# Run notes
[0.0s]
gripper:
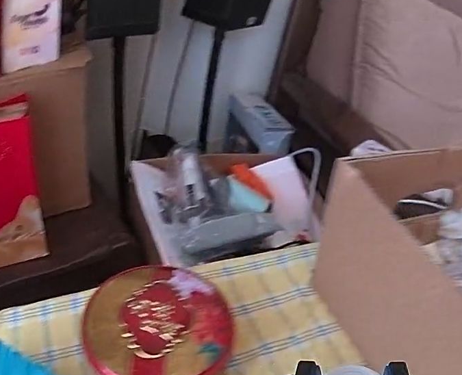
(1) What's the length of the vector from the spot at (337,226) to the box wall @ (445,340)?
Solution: 5.3 in
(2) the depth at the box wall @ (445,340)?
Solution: 8.8 in
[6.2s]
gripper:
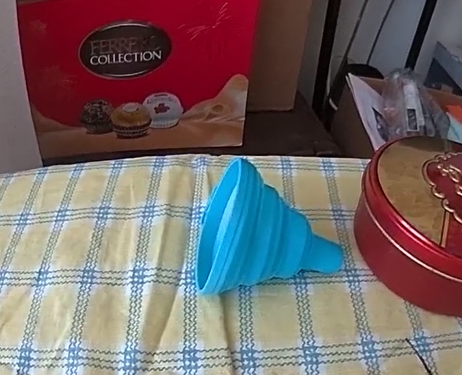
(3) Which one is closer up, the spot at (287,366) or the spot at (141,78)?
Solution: The spot at (287,366)
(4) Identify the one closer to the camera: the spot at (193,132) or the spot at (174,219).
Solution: The spot at (174,219)
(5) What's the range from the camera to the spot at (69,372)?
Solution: 6.9 in
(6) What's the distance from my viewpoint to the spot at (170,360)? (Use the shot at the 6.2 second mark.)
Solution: 7.2 in
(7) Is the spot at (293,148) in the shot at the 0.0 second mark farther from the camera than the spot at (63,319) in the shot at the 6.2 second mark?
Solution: Yes
